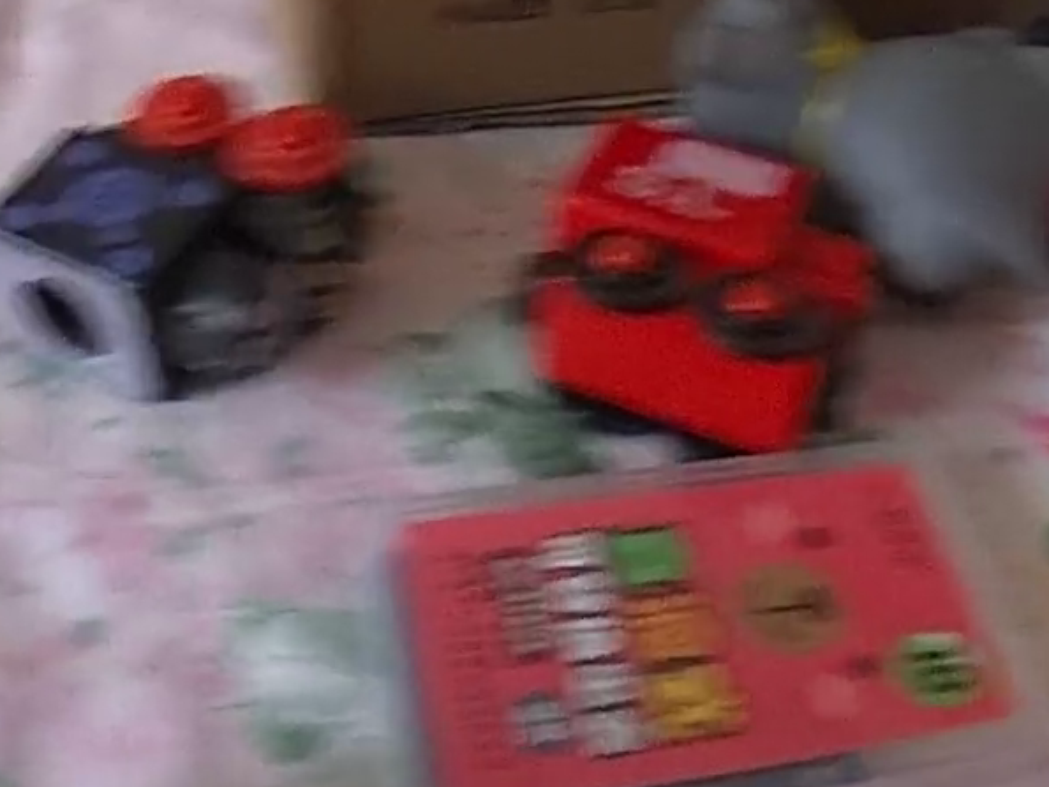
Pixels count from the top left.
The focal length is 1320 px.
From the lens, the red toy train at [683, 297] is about 7.3 inches away.
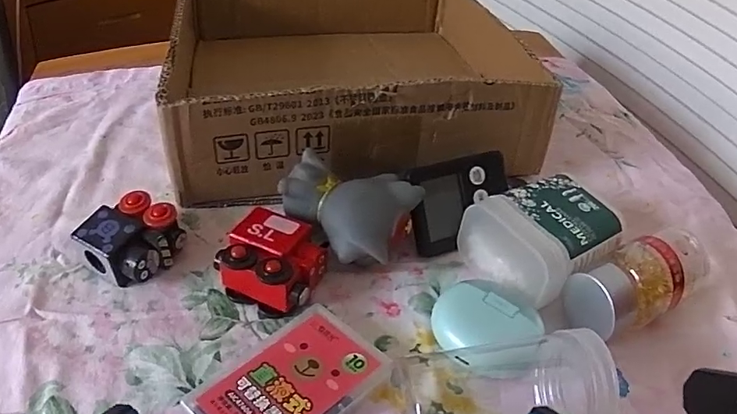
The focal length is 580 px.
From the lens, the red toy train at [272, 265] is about 11.2 inches away.
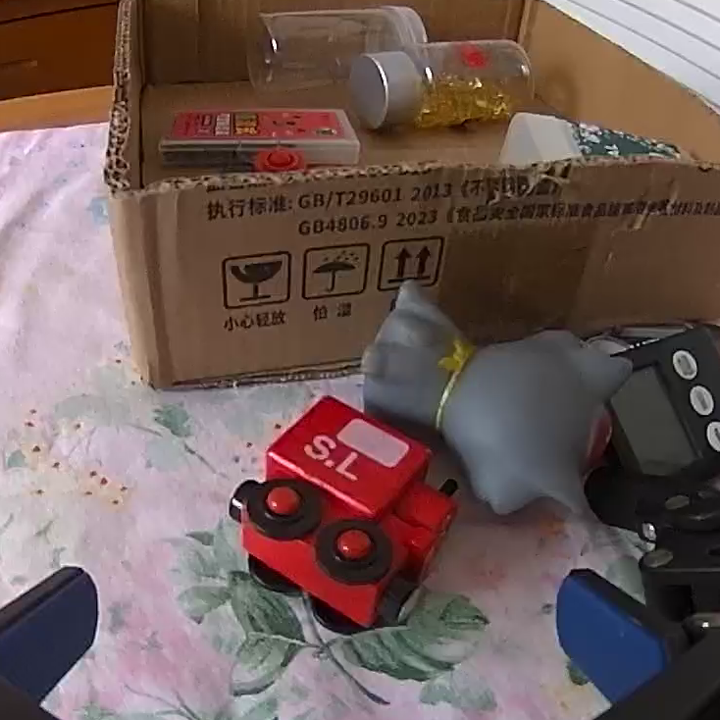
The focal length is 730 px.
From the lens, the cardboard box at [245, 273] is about 8.2 inches away.
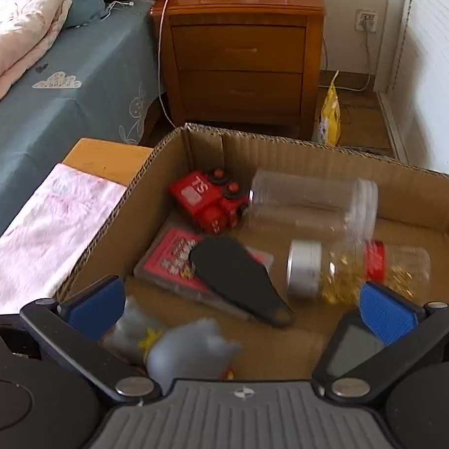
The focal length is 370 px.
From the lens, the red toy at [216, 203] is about 10.9 inches away.
